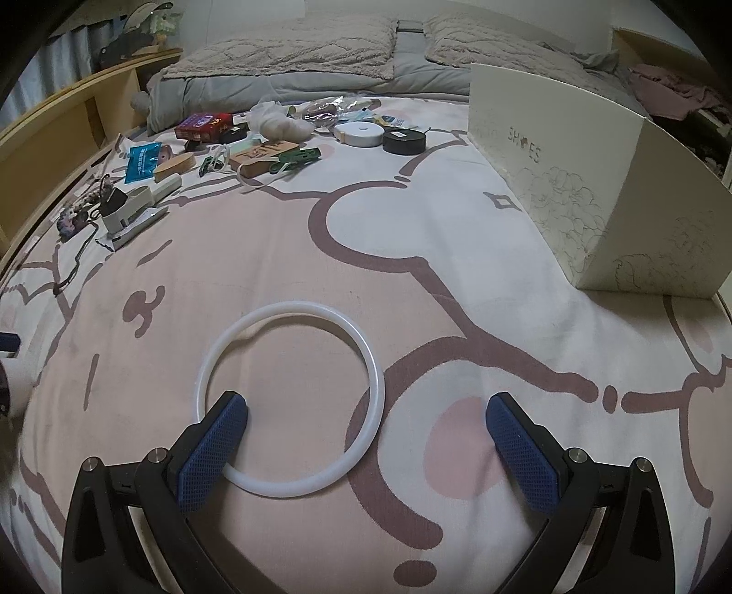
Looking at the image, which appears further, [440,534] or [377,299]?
[377,299]

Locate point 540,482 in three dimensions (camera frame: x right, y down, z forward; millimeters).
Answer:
(50, 49, 60)

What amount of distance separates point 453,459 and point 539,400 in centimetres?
4.5

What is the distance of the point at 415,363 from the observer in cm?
11.2

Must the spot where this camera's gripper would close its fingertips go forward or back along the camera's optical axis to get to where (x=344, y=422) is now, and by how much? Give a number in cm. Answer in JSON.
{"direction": "back", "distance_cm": 3.2}

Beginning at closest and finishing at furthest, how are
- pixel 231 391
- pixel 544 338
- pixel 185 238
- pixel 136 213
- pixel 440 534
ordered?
pixel 440 534 → pixel 231 391 → pixel 544 338 → pixel 185 238 → pixel 136 213

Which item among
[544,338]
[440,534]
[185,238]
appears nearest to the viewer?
[440,534]

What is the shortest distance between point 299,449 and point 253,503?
28mm

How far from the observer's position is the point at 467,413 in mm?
98

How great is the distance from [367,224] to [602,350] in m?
0.158

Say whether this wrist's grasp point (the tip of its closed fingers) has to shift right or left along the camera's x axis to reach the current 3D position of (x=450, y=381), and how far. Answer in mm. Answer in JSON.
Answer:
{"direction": "right", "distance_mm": 31}

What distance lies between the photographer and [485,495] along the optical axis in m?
0.077

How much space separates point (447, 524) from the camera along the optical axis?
72mm

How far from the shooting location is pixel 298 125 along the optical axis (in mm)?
275

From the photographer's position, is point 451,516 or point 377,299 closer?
point 451,516

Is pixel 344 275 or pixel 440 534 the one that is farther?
pixel 344 275

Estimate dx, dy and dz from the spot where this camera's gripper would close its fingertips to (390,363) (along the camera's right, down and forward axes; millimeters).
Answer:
(8, -17, -17)

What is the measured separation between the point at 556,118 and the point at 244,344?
23.2 cm

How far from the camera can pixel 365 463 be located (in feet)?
0.288

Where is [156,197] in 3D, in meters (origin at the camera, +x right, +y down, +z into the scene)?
(-0.236, -0.130, 0.227)

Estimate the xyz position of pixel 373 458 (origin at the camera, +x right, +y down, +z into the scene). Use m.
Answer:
(0.002, 0.050, 0.089)

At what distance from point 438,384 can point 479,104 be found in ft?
1.095

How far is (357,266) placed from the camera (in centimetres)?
14.7

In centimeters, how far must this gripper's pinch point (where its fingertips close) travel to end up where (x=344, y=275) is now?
6.0

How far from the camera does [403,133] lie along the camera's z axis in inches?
10.63

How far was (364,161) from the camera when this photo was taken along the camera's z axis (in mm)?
246

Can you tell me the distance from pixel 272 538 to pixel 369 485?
0.040 meters
